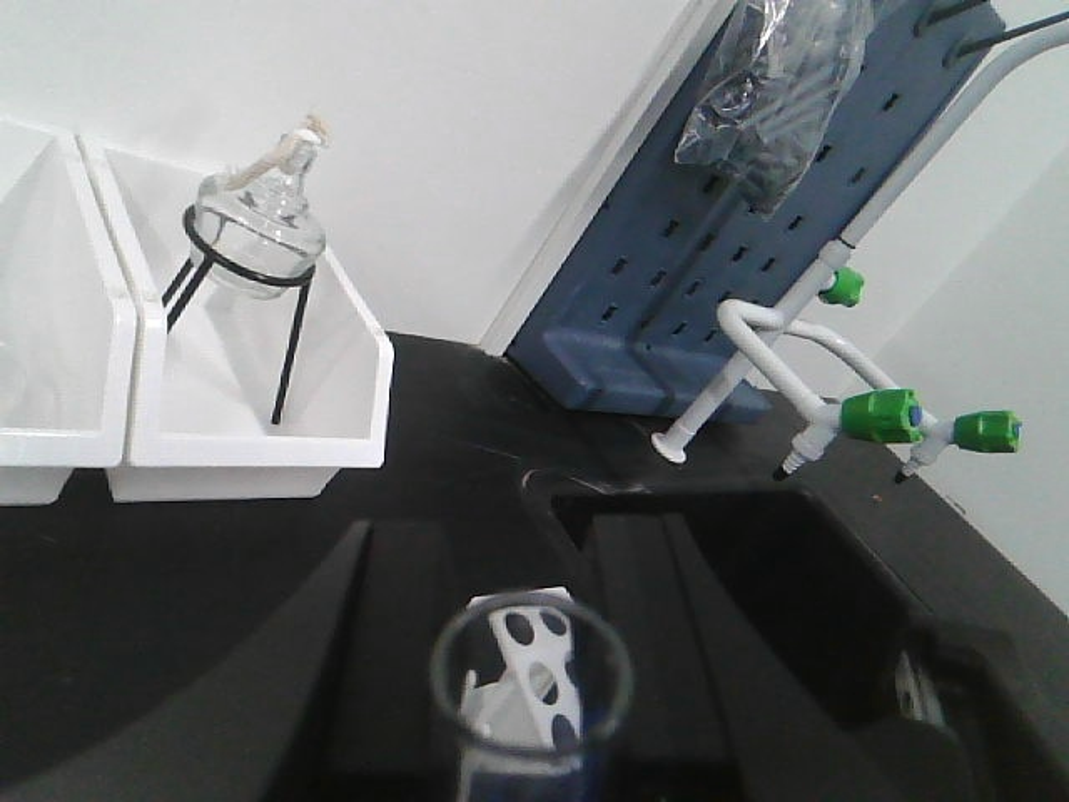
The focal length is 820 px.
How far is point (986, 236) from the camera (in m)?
1.368
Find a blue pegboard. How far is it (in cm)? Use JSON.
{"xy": [622, 335], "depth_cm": 94.6}
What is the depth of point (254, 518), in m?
0.510
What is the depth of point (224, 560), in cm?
47.2
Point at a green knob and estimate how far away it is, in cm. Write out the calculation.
Position in the image: (881, 416)
Edge pixels: (881, 390), (881, 441)
Span in the image = 441 − 390 = 51 px
Physical span ≈ 4.0 cm
Depth = focal length × physical span ÷ span in the image = 820 × 4.0 ÷ 51 = 64.3 cm
